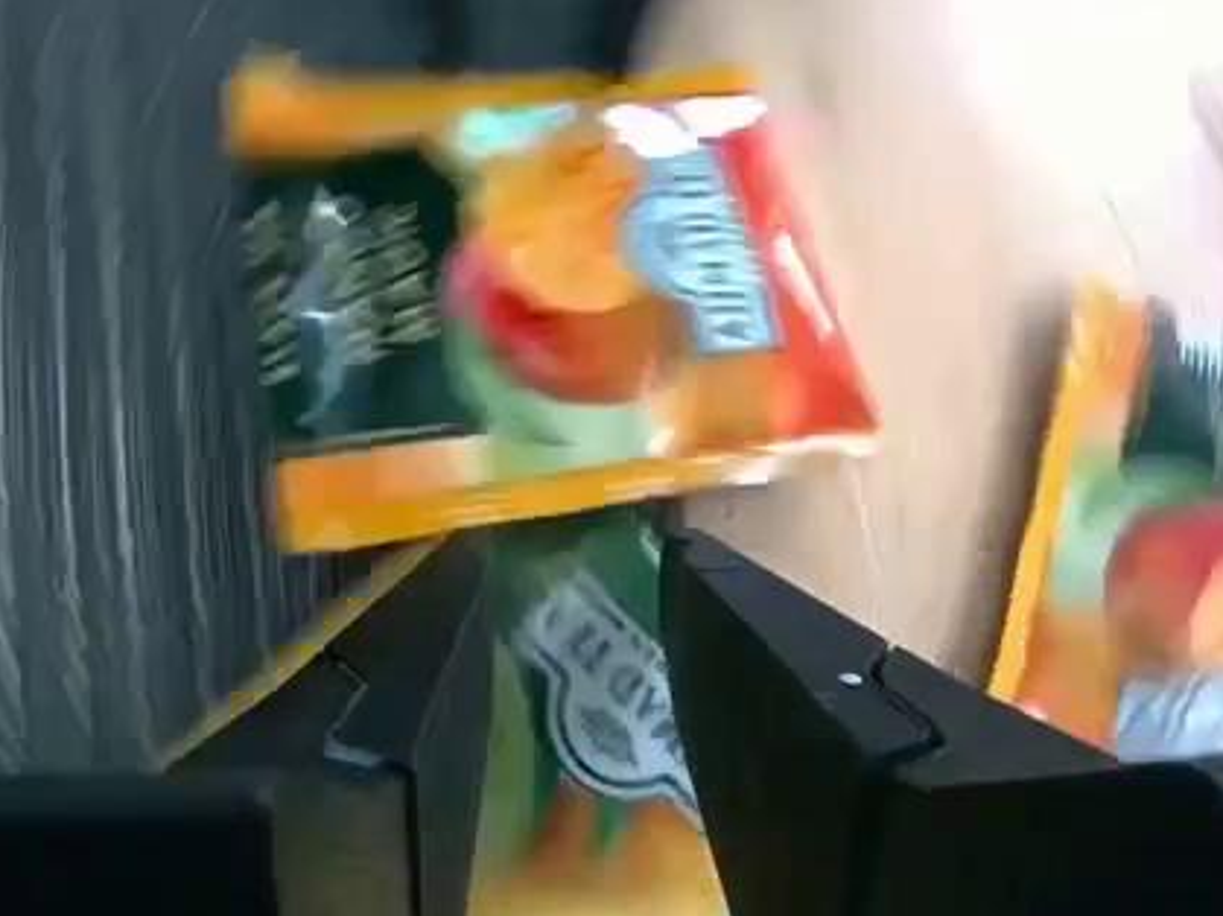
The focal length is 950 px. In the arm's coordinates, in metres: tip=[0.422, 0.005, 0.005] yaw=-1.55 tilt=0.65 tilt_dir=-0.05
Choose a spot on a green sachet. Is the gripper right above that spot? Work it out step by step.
Green sachet: pixel (599, 701)
Where the gripper would land: (587, 581)
Error right in the image ≈ 0.002 m
Error up in the image ≈ -0.014 m
Image right, in the arm's axes = (cos(yaw), sin(yaw)) = (cos(-1.55), sin(-1.55)) = (0.021, -1.000)
Image up, in the arm's axes = (-sin(yaw), cos(yaw)) = (1.000, 0.021)
Move = error right · image right + error up · image up = 0.002 · (0.021, -1.000) + (-0.014) · (1.000, 0.021) = (-0.014, -0.002) m
New position = tip + move = (0.422, 0.005) + (-0.014, -0.002) = (0.408, 0.003) m
Length of the move = √((-0.014)² + (-0.002)²) = 0.014 m
Lined up (within 0.02 m)? 0.014 < 0.02, so yes
